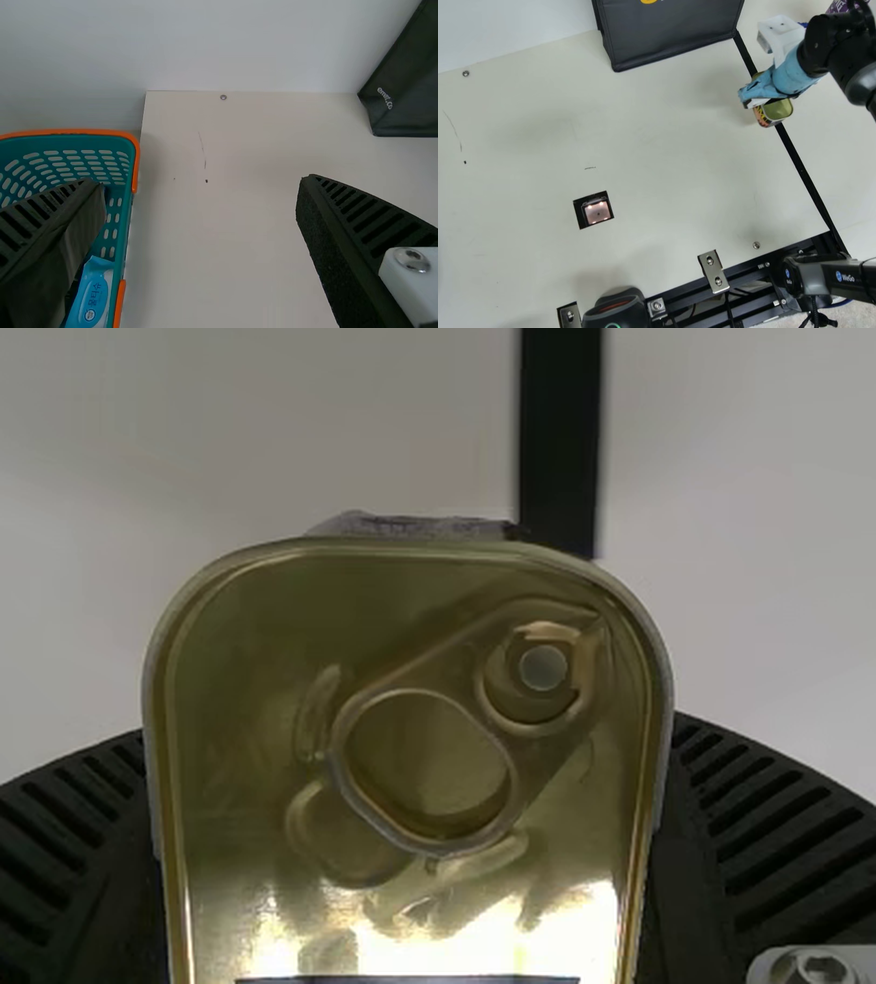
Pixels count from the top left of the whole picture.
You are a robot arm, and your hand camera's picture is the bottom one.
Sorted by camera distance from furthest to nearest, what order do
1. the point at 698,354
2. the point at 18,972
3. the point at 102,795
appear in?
the point at 698,354 → the point at 102,795 → the point at 18,972

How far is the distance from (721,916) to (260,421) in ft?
0.478

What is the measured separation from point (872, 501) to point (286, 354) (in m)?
0.134

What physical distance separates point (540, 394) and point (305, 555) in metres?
0.116

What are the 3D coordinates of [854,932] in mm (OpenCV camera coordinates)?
(37, 24, 72)

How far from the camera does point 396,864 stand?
89mm

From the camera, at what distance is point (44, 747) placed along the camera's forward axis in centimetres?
19.9

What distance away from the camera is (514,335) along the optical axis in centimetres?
18.0

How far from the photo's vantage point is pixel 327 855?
8.8 cm

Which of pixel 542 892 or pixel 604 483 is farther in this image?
pixel 604 483

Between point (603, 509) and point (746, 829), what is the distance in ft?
0.369

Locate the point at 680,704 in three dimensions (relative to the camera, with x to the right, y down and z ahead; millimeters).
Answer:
(57, 11, 196)

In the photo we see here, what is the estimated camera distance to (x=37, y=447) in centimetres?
18.5

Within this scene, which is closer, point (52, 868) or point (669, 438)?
point (52, 868)

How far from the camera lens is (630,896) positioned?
89 mm

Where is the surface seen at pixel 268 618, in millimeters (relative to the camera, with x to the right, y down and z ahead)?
(-16, -4, 83)

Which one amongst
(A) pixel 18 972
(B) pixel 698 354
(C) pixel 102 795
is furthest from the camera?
(B) pixel 698 354

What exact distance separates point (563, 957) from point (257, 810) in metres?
0.036

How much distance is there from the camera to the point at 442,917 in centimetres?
9.0

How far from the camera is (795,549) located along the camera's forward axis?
18.9cm

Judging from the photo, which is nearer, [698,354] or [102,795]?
[102,795]

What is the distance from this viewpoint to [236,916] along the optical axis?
0.089 m

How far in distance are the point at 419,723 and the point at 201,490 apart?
4.75 inches
